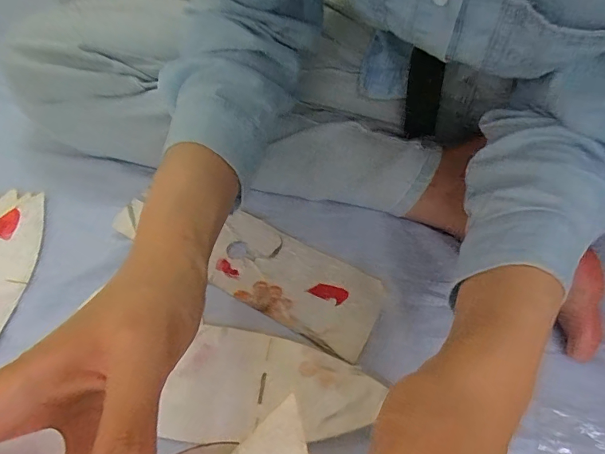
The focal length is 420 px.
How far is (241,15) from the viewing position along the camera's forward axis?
328 millimetres

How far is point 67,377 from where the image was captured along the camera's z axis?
154 mm

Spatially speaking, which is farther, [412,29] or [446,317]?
[446,317]

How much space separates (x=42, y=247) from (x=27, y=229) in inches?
1.14

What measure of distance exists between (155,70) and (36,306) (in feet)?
0.749

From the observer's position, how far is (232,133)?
283 mm

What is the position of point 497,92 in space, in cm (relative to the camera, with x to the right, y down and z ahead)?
(18.3, -12.7, 39.8)

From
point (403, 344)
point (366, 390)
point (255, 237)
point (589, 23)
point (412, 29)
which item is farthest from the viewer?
point (255, 237)

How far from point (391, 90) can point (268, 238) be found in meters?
0.196

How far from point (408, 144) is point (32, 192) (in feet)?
1.241

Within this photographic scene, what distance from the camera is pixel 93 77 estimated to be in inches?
14.19

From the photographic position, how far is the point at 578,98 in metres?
0.263

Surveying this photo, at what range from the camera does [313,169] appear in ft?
1.383

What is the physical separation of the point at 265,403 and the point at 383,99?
308 mm

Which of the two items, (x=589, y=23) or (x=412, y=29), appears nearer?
(x=589, y=23)

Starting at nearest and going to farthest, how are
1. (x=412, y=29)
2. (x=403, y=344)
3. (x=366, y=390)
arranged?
(x=412, y=29) → (x=366, y=390) → (x=403, y=344)

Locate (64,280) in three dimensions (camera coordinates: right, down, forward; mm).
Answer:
(-210, 47, 374)

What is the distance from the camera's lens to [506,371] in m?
0.184

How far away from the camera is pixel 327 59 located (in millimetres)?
429

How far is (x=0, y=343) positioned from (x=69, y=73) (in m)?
0.229

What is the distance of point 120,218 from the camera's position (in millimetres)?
406

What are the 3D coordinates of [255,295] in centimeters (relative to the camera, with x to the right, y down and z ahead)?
(-4.1, 5.9, 36.5)
